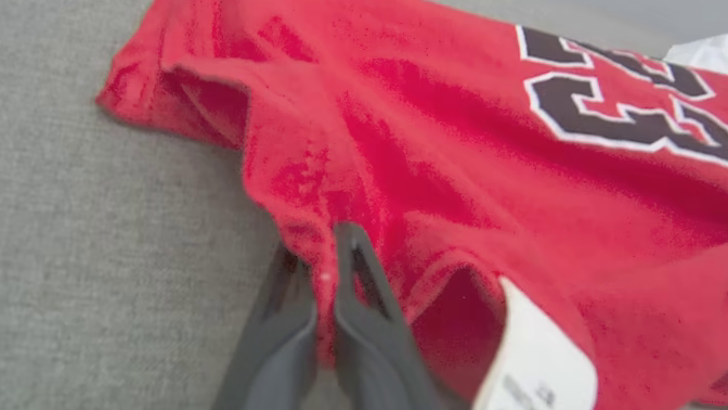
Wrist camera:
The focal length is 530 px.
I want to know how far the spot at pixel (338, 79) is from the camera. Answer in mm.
The depth is 158 millimeters.
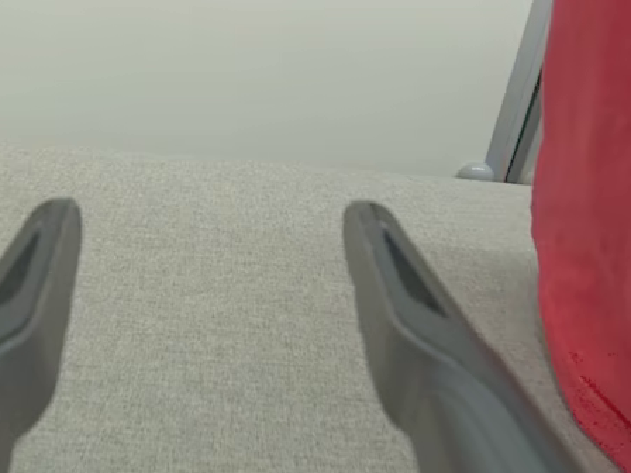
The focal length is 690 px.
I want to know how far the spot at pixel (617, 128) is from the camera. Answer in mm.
The depth is 237 millimeters.
